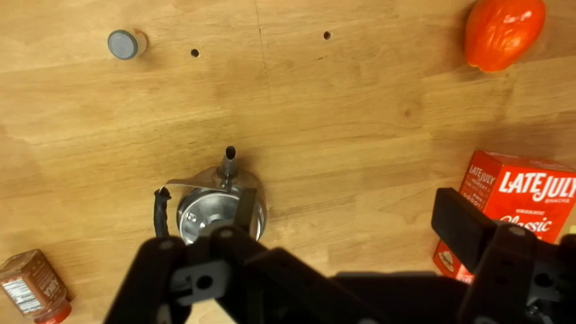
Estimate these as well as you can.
Comparing pixel x=546, y=155 with pixel x=461, y=36, the nearer to the camera is pixel x=461, y=36.
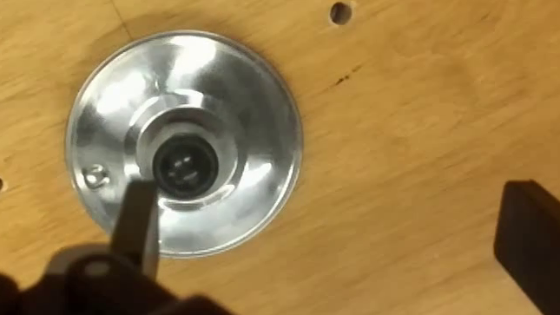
Comparing pixel x=497, y=171 with pixel x=146, y=213, the nearer to the camera is pixel x=146, y=213.
